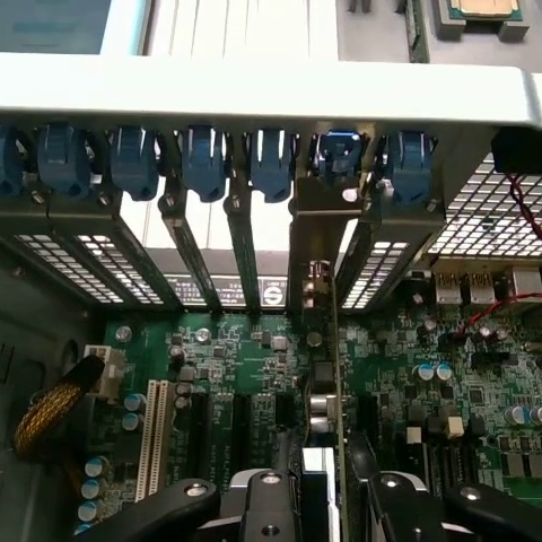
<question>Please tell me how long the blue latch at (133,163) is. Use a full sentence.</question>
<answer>The longest side of the blue latch at (133,163) is approximately 2.1 cm.</answer>
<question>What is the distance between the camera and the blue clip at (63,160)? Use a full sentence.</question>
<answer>The blue clip at (63,160) is at a depth of 12.5 cm.</answer>
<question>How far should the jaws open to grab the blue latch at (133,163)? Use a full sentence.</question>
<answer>A grasp on the blue latch at (133,163) requires a jaw opening of about 1.2 cm.</answer>
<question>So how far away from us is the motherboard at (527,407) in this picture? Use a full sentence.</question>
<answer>From the viewpoint of this photo, the motherboard at (527,407) is 22.5 cm away.</answer>
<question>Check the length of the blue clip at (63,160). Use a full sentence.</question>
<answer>The estimated length of the blue clip at (63,160) is 1.9 cm.</answer>
